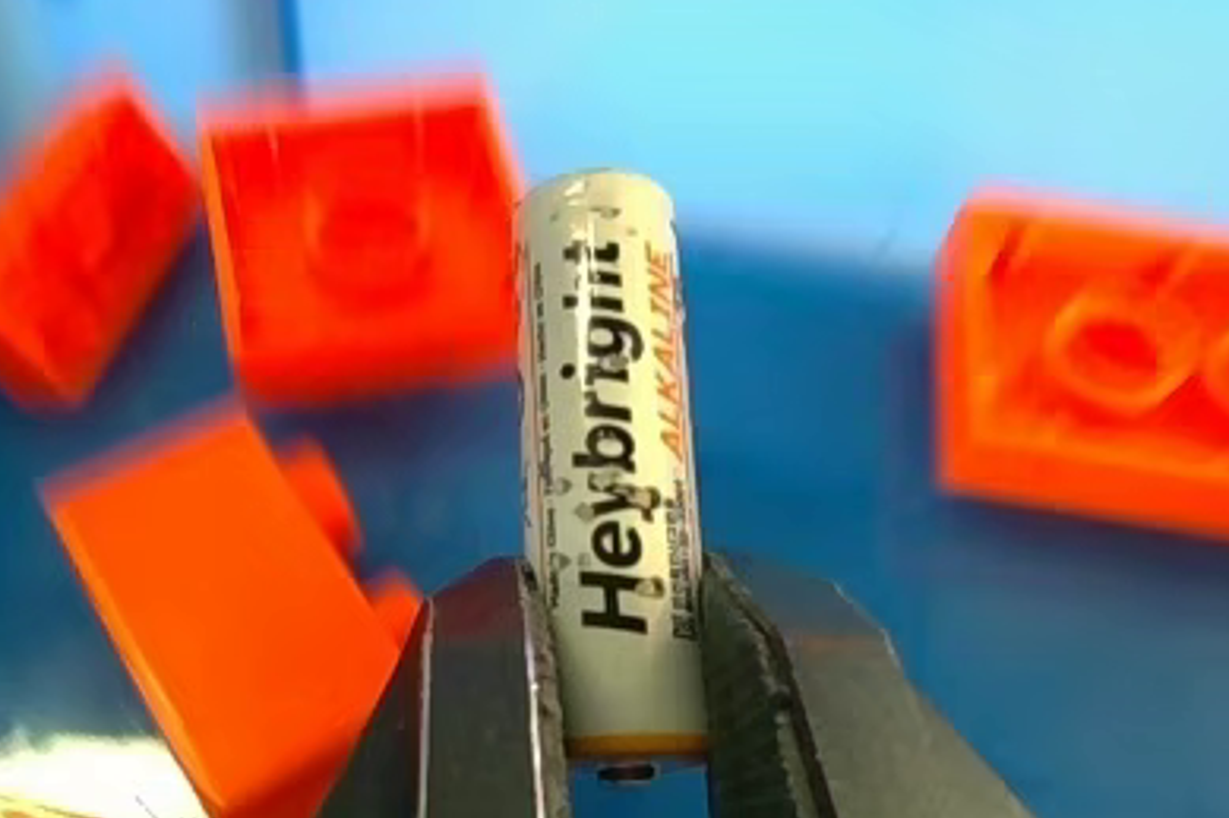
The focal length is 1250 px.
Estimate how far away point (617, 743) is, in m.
0.09
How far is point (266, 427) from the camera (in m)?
0.13
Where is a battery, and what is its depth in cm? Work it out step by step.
Location: (608, 440)
Opposite edges: (526, 478), (690, 472)
Size in the image = sqrt((690 - 526)^2 + (478 - 472)^2) = 164 px
True size: about 1.3 cm
Depth = focal length * true size / size in the image = 1250 * 1.3 / 164 = 9.9 cm
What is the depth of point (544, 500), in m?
0.10
